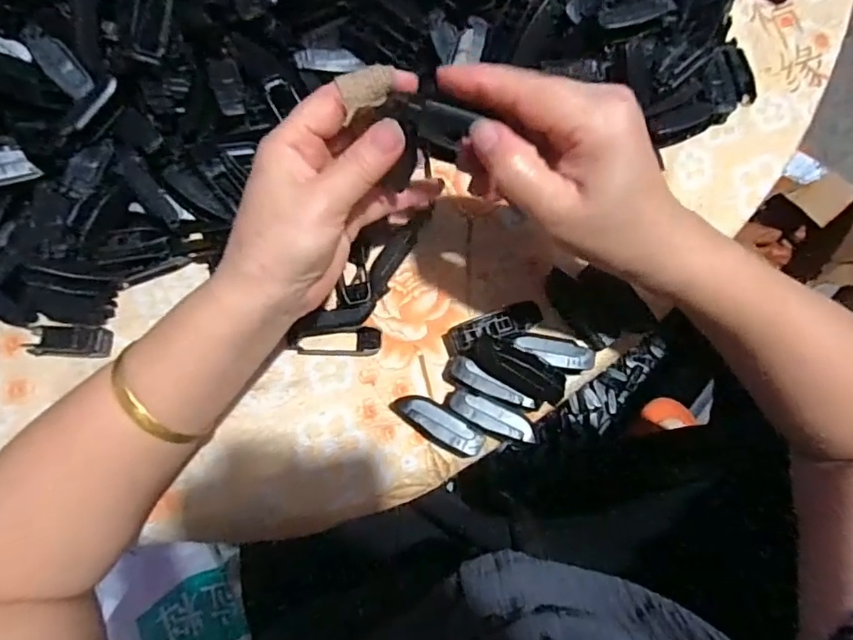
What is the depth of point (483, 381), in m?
0.319
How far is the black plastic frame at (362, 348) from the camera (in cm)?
33.8
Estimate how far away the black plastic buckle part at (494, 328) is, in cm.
33.6
